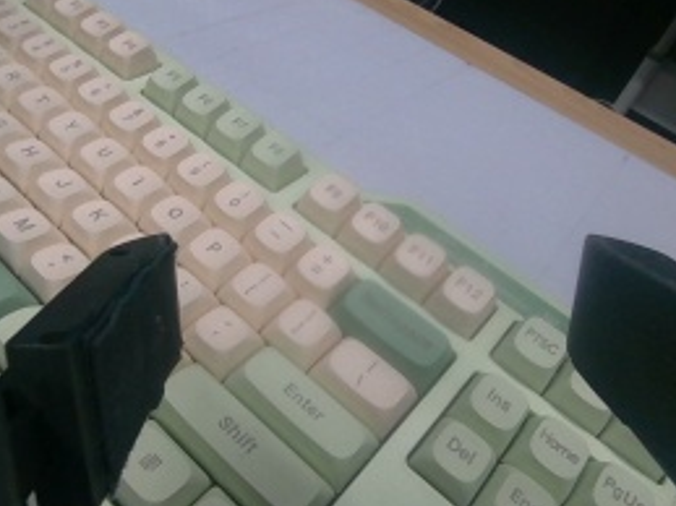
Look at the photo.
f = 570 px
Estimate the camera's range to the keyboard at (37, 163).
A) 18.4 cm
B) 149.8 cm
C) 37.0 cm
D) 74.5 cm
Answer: A
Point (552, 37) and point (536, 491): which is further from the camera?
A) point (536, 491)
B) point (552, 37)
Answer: B
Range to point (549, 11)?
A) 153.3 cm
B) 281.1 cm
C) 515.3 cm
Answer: A
